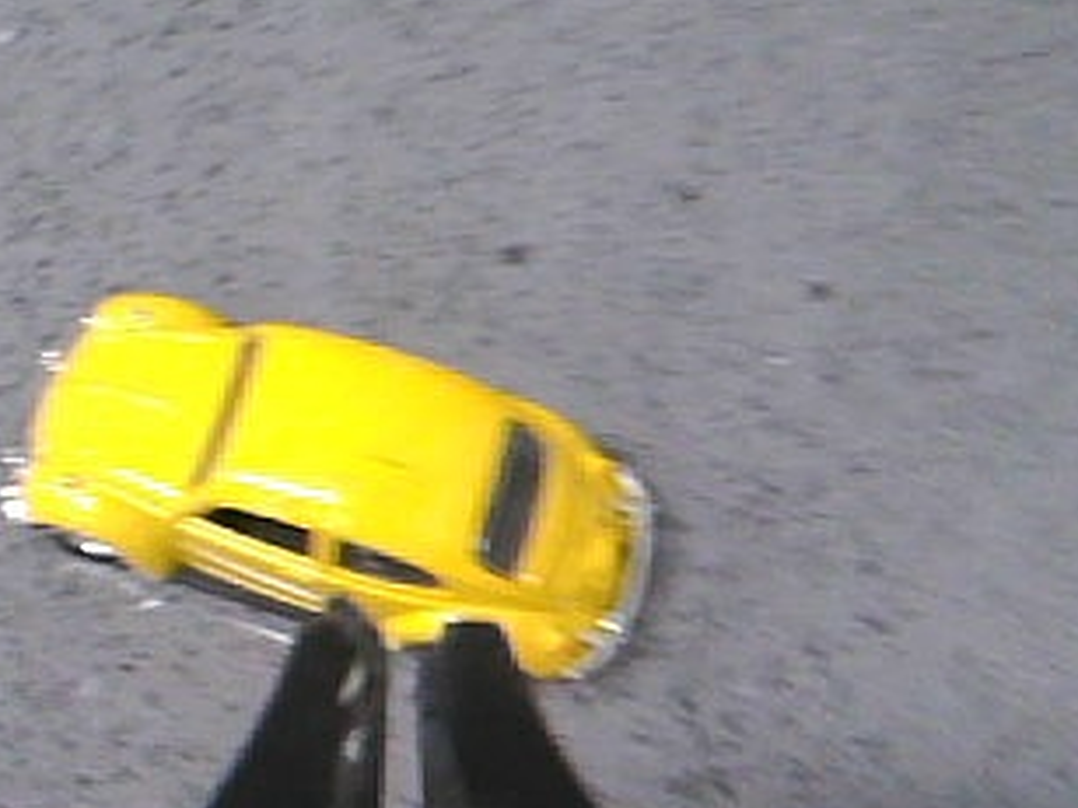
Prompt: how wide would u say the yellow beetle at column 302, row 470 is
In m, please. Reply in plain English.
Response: The width of the yellow beetle at column 302, row 470 is 0.046m.

